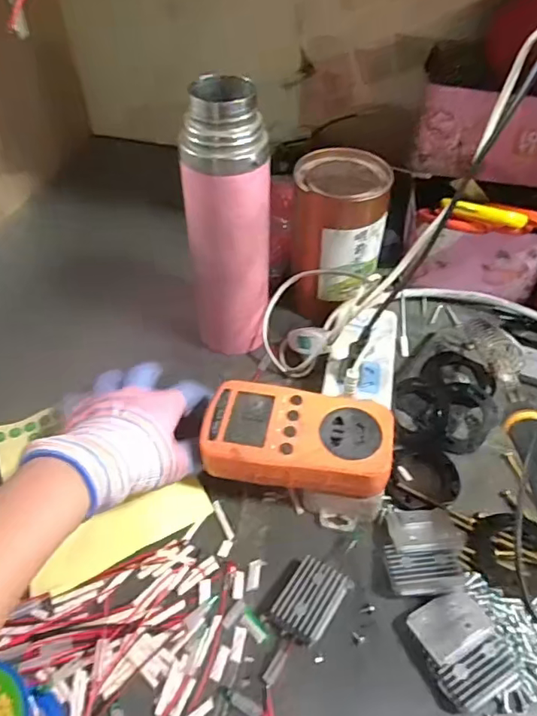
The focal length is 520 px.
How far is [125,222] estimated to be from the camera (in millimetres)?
601

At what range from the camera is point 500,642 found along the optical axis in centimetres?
31.7

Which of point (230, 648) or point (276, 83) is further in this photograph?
point (276, 83)

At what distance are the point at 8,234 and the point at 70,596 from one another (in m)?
0.442

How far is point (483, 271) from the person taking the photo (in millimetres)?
505

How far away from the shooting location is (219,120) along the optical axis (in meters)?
0.348

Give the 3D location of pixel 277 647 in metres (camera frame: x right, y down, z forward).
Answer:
(0.006, 0.179, 0.321)

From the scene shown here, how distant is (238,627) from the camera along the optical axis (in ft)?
1.083

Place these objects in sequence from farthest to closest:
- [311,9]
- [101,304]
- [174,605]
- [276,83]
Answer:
[276,83], [311,9], [101,304], [174,605]

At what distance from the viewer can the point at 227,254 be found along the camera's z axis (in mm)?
403

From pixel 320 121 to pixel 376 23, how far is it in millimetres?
126

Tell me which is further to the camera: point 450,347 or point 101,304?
point 101,304

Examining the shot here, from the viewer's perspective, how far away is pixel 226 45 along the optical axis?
0.638m

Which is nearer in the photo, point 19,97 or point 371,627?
point 371,627

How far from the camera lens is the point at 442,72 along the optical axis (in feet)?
1.904

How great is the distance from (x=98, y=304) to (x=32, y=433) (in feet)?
0.528

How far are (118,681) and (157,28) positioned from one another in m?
0.664

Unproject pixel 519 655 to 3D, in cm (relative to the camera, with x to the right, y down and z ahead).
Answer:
(15.3, 18.2, 31.7)

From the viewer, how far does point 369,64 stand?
0.614 meters

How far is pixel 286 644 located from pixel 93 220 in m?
0.498

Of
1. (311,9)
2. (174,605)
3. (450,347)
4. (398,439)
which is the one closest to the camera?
(174,605)

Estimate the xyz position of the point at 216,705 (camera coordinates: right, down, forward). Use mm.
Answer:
(-31, 203, 303)

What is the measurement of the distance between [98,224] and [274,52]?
0.306 m
